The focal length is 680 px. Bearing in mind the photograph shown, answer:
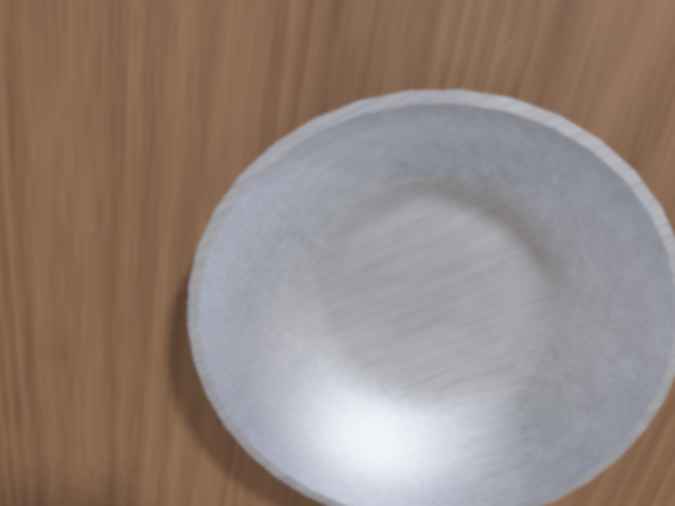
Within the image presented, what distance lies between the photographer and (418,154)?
0.18m

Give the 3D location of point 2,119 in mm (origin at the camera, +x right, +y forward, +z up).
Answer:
(-96, 206, 38)

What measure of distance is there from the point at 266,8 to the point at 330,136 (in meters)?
0.04

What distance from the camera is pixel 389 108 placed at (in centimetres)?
15.9

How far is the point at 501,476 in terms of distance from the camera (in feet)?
0.68

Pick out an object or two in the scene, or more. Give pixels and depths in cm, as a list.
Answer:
- bowl (437, 308): 21.0 cm

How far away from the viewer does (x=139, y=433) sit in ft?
0.81

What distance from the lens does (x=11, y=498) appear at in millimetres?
265

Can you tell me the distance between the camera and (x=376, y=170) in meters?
0.19

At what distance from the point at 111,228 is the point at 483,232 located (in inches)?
4.49

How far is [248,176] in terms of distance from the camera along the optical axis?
0.17m

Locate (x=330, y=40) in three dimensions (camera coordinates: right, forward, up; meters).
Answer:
(-0.002, 0.187, 0.057)

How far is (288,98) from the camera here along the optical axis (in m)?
0.19

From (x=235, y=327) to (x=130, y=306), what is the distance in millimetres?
46
